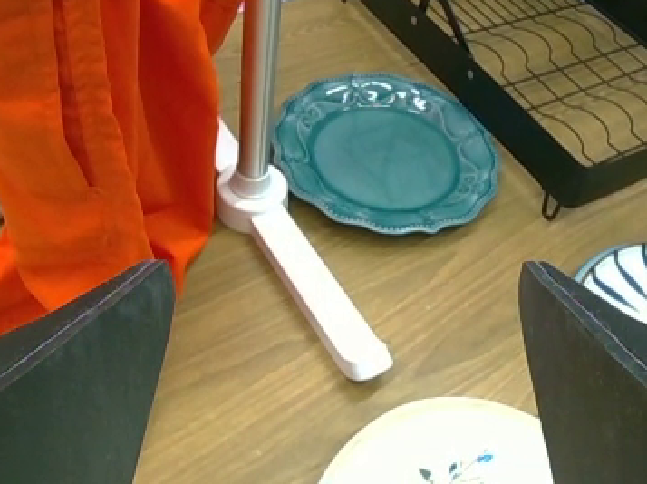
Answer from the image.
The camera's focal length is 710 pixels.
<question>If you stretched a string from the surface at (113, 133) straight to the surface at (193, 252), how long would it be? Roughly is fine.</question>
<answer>0.24m</answer>
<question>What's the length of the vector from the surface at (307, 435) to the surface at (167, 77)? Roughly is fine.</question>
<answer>0.24m</answer>
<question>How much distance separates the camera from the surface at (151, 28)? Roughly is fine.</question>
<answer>0.36m</answer>
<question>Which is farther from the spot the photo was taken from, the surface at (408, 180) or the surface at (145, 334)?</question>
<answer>the surface at (408, 180)</answer>
